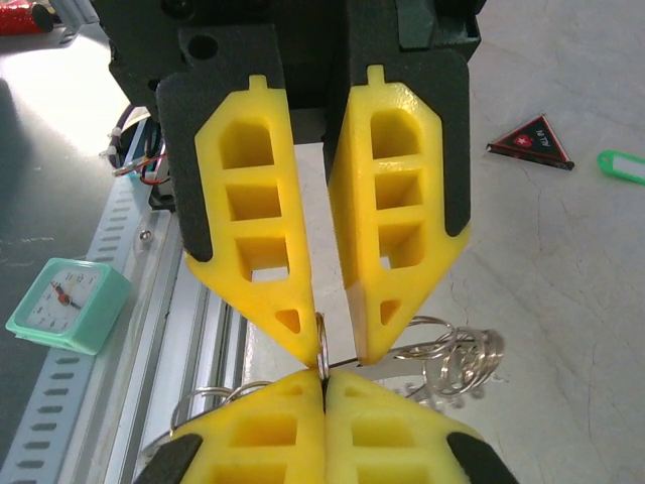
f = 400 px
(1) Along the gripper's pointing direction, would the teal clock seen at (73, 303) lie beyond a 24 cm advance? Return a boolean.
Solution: false
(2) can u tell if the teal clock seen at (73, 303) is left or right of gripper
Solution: Left, I think.
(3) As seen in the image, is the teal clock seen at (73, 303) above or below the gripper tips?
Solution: The teal clock seen at (73, 303) appears above the gripper tips in the image.
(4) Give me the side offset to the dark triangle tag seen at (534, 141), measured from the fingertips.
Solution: I'd say 18.4 cm right.
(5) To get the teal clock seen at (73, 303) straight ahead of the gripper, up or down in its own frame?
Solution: Shift down.
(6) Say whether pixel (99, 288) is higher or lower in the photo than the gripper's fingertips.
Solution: Pixel (99, 288) is higher in the photo.
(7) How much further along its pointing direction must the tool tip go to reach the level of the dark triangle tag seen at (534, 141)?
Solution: Something like 27.6 cm.
